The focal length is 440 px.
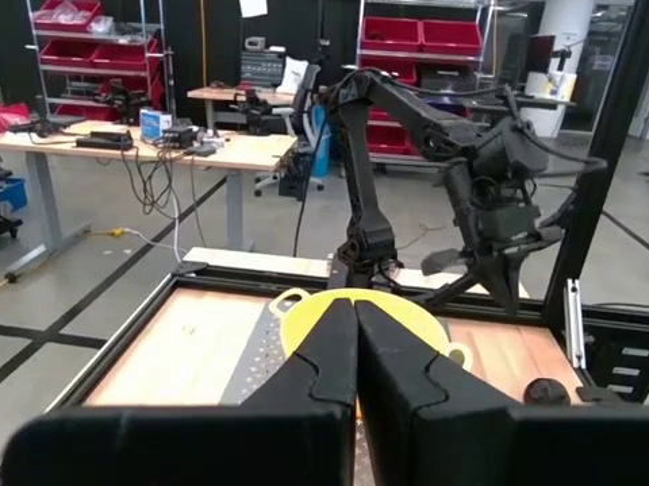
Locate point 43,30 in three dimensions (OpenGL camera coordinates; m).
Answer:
(-2.834, 2.150, -4.325)

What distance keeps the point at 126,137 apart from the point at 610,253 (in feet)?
10.93

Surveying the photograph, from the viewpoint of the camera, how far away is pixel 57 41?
14.664ft

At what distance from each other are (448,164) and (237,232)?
2169mm

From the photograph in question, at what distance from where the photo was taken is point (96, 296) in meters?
2.33

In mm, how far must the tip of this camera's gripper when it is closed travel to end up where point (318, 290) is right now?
775

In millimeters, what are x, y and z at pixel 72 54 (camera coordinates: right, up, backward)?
(-2655, 1985, -4519)

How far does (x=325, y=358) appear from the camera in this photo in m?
0.07

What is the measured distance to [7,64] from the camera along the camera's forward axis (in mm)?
4554

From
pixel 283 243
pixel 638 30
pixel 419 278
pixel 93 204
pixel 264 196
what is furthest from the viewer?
pixel 264 196

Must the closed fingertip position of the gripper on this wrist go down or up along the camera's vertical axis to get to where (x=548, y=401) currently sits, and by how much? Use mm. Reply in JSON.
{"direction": "down", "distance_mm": 196}

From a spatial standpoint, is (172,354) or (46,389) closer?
(172,354)

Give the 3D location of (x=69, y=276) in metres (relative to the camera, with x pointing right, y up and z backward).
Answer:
(-1.486, -0.193, -2.498)

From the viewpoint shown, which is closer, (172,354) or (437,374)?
(437,374)

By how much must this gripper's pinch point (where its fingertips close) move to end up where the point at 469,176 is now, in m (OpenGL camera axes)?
(0.183, 0.108, -0.470)

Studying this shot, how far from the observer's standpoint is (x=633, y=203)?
439.3 centimetres

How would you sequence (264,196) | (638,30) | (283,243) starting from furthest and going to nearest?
(264,196)
(283,243)
(638,30)

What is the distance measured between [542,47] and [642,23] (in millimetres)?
3527

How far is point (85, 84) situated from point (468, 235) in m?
5.10

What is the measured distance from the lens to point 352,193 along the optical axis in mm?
816

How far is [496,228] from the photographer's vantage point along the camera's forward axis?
54.3 centimetres

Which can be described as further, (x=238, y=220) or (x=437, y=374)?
(x=238, y=220)

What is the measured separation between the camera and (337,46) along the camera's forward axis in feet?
14.90

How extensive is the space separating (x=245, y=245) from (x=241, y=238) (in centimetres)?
27.9

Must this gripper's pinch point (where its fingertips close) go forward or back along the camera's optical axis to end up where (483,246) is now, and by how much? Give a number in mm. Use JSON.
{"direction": "forward", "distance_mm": 453}

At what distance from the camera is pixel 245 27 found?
4.60 m

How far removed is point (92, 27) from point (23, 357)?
3764 mm
